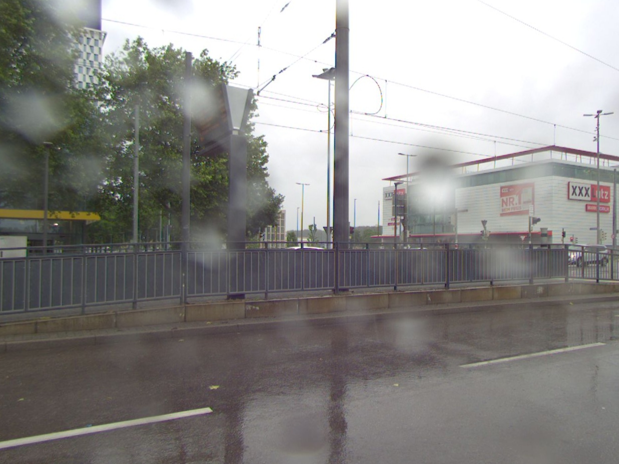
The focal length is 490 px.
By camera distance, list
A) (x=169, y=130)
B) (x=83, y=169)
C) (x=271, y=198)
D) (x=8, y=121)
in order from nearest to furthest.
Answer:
(x=8, y=121) < (x=83, y=169) < (x=169, y=130) < (x=271, y=198)

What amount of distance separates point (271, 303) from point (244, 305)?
479 mm

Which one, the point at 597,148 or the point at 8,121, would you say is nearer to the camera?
the point at 8,121

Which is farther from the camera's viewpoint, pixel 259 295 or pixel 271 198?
pixel 271 198

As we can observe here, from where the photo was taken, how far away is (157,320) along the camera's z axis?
24.7ft

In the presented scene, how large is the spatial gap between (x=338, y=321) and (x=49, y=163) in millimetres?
27642

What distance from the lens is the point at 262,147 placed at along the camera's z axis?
131ft

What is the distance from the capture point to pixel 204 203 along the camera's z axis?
117 ft

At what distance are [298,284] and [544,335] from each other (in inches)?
280

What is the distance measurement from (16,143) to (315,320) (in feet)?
97.3

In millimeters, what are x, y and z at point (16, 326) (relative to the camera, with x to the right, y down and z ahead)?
(-3856, 1202, 6644)

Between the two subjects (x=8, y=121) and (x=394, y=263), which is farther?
(x=8, y=121)

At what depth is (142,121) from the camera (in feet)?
115

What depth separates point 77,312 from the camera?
7084 millimetres

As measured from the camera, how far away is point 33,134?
33754 mm

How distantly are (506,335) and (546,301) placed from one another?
3.94 feet

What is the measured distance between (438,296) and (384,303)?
1.46m

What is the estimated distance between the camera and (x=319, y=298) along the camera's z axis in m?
8.92

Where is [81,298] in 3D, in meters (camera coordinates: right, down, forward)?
(-3.25, 0.92, 7.16)

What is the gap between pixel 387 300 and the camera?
9.64m

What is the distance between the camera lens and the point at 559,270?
12623mm

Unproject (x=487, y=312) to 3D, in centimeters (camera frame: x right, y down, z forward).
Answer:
(359, 156, 979)

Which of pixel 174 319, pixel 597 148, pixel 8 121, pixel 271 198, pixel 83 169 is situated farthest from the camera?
pixel 271 198
